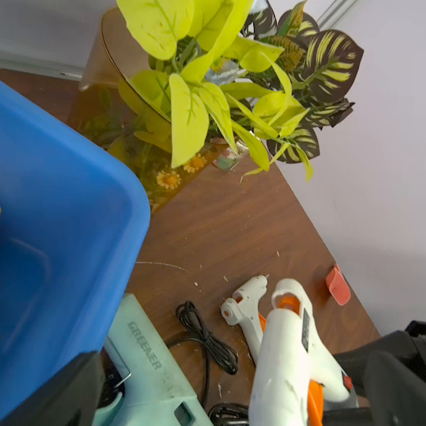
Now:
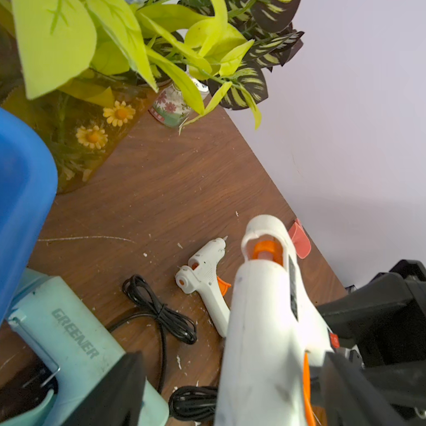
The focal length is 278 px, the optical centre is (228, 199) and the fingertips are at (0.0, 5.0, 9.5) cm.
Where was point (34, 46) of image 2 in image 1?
[179, 135]
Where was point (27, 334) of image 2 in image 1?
[107, 340]
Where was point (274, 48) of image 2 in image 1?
[327, 114]
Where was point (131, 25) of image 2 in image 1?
[224, 107]
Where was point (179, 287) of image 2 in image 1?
[223, 318]
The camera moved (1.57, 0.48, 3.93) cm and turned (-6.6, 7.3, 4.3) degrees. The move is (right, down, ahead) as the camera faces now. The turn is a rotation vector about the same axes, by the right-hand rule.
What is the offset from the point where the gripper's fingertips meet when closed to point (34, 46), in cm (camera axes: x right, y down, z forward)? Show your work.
Same point in image 1: (179, 135)
Lens distortion: small
Without the rotation = (179, 135) rotated by (6.6, -7.3, -4.3) degrees = (133, 103)
Parallax in x = 133 - 34 = 99 px
Pixels from centre = 133 - 228 = -95 px
Depth = (focal length * move right - pixels from centre * move ahead) / parallax = (278 * 1.57 - (-95) * 3.93) / 99 = (436.46 - (-373.35)) / 99 = 809.81 / 99 = 8.2 cm
Right of the camera ~ -5.7 cm
Down from the camera ~ -4.2 cm
Offset = (right, down, depth) - fingertips = (-5.7, -4.2, 8.2) - (0.0, 5.0, 9.5) = (-5.7, -9.2, -1.3) cm
If I closed now, would that point be between the fingertips? no
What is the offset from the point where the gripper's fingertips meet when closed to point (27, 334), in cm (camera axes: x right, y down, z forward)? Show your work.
Same point in image 1: (107, 340)
Lens distortion: small
Without the rotation = (107, 340) rotated by (6.6, -7.3, -4.3) degrees = (80, 319)
Parallax in x = 80 - 27 = 53 px
Pixels from centre = 80 - 228 = -148 px
Depth = (focal length * move right - pixels from centre * move ahead) / parallax = (278 * 1.57 - (-148) * 3.93) / 53 = (436.46 - (-581.64)) / 53 = 1018.1 / 53 = 19.2 cm
Right of the camera ~ -14.0 cm
Down from the camera ~ 8.7 cm
Offset = (right, down, depth) - fingertips = (-14.0, 8.7, 19.2) - (0.0, 5.0, 9.5) = (-14.0, 3.7, 9.7) cm
If I closed now, would that point be between the fingertips? no
